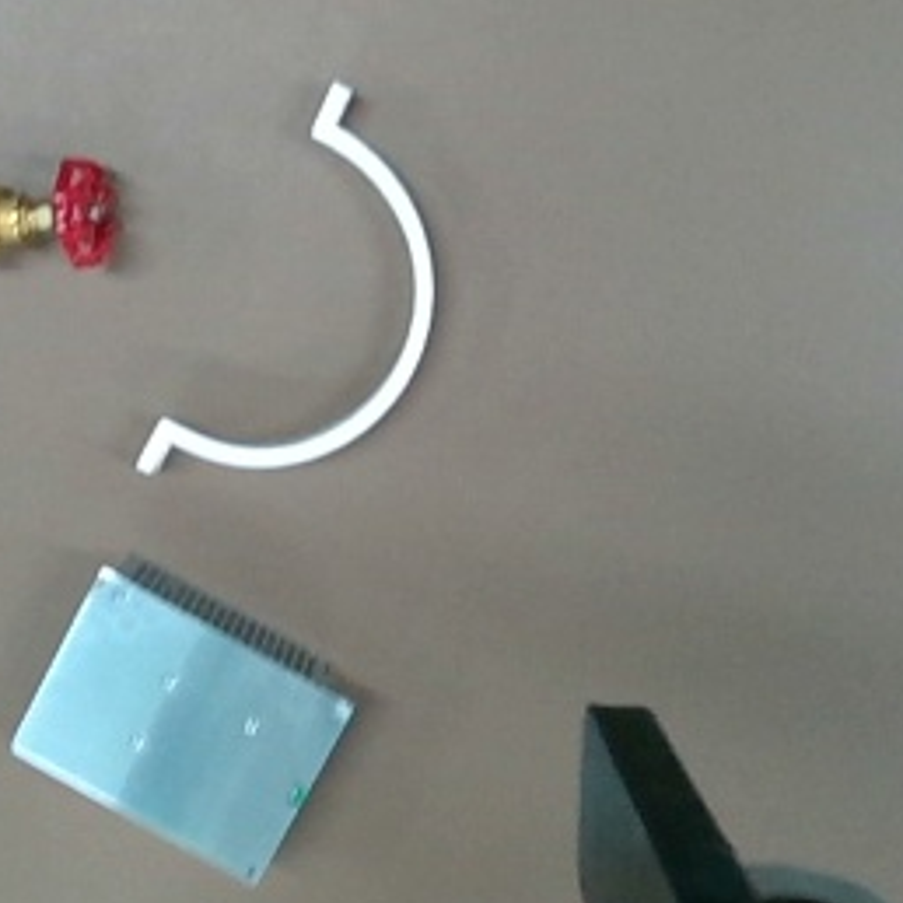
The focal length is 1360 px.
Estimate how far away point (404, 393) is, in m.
0.635
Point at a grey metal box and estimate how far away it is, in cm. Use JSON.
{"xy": [180, 715], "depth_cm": 61.9}
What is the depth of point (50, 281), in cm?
65.2
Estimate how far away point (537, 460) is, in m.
0.631
